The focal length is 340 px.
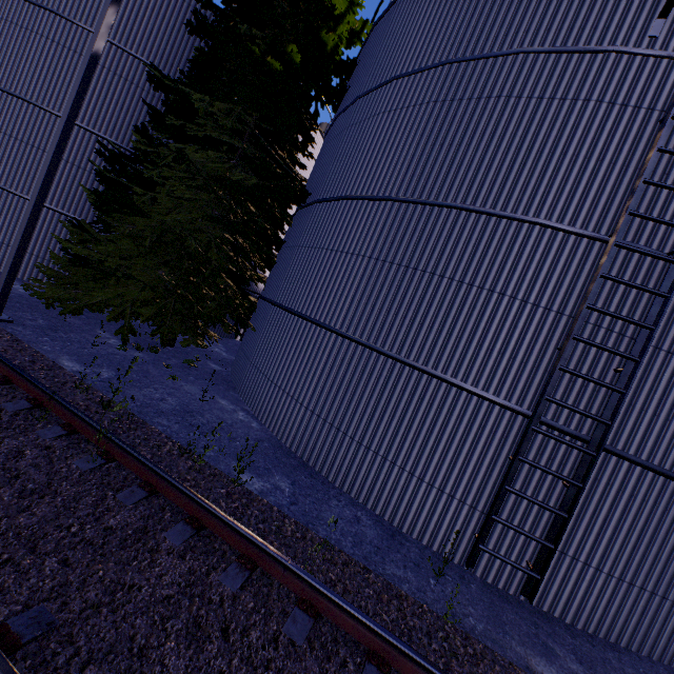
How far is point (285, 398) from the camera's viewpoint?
26.0 ft

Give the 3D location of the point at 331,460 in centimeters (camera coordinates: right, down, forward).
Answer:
(-12, 250, 681)

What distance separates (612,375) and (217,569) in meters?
6.16

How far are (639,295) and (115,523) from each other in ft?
25.4

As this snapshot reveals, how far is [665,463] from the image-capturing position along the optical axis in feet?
17.1

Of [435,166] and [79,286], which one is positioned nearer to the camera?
[435,166]

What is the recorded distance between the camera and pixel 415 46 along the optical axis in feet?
26.2

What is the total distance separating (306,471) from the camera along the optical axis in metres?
6.74

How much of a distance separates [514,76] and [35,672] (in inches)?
382

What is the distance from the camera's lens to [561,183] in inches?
225

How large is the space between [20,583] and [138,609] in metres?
0.89

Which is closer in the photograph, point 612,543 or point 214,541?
point 214,541

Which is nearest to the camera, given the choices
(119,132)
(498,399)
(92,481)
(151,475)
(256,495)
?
(92,481)

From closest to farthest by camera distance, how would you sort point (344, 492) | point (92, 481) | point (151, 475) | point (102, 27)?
point (92, 481) < point (151, 475) < point (344, 492) < point (102, 27)

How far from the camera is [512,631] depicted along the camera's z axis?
4617mm

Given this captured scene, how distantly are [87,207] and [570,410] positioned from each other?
15.8 m

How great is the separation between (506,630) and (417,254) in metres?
6.04

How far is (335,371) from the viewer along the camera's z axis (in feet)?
23.6

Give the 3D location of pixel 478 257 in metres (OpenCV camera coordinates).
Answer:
(2.57, -1.44, 6.12)

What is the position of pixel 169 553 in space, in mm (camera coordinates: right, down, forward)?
(-1696, 2185, 3402)

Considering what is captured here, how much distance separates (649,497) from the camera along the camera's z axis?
524 centimetres

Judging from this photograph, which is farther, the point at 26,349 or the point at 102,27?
the point at 102,27

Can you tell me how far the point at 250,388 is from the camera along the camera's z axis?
920 centimetres
